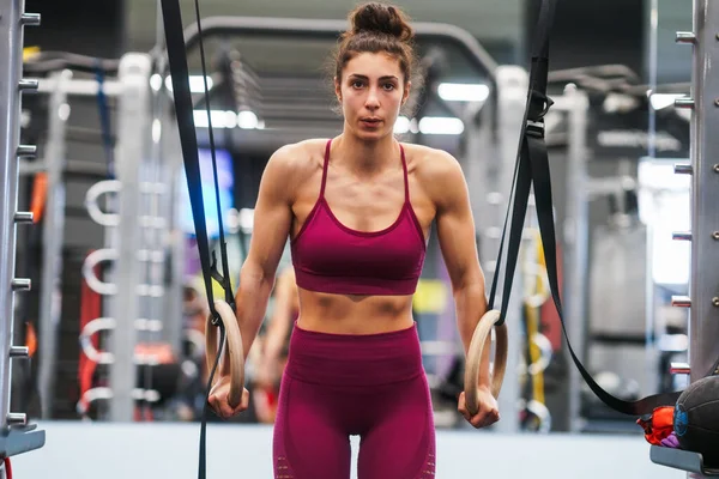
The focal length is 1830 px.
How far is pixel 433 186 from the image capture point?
3.98 meters

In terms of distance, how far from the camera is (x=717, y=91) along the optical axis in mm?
4335

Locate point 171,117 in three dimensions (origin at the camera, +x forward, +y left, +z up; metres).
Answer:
(11.12, 1.14, 0.74)

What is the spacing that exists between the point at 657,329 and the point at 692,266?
25.3ft

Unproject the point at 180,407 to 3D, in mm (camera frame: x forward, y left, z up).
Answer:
(11302, 1105, -1039)

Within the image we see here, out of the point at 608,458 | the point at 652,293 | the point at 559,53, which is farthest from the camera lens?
the point at 559,53

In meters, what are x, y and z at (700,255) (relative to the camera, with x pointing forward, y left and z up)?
(4.31, -0.80, -0.04)

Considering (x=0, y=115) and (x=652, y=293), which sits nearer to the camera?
(x=0, y=115)

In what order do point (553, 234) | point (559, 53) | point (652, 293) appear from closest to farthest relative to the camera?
1. point (553, 234)
2. point (652, 293)
3. point (559, 53)

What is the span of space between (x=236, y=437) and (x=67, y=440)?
0.99 m

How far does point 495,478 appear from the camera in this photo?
20.4ft

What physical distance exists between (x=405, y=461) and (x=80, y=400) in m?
7.44

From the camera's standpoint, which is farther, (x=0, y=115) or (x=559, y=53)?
(x=559, y=53)

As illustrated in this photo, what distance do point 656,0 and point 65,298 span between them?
390 cm

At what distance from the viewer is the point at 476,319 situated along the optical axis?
401 centimetres

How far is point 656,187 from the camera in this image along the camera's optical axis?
457 inches

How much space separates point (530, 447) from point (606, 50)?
6.20 m

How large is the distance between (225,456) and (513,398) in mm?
2951

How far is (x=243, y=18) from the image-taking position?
32.0 ft

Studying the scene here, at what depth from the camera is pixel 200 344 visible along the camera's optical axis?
40.2 feet

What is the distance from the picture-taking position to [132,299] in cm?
963

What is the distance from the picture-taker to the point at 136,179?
9.69 meters

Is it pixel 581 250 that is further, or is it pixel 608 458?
pixel 581 250
